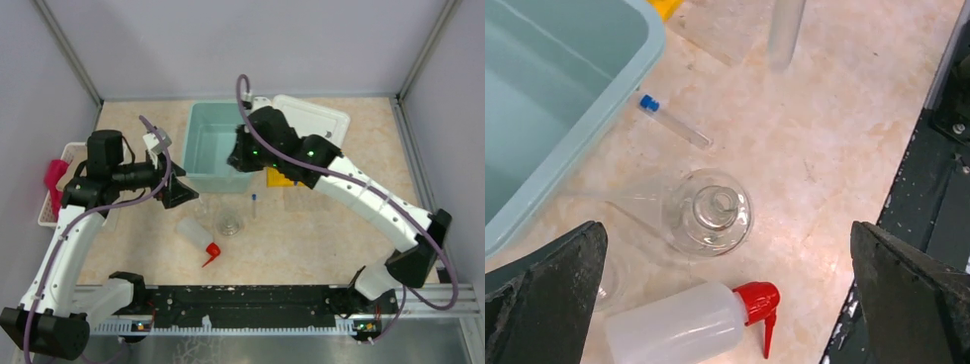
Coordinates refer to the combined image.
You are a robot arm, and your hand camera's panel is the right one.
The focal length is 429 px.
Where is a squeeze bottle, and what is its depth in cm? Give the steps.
Location: (681, 331)
Endpoints: (609, 349), (776, 311)
Apparent size = sqrt((776 - 609)^2 + (349 - 311)^2) = 171 px
Physical size: about 14.6 cm
Distance = focal length * physical size / apparent size = 429 * 14.6 / 171 = 36.6 cm
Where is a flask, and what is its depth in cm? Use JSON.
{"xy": [711, 213], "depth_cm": 36.7}
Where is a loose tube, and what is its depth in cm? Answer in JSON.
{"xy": [674, 122], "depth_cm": 44.1}
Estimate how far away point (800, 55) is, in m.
0.510
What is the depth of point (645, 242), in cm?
39.8
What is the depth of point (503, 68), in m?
0.404
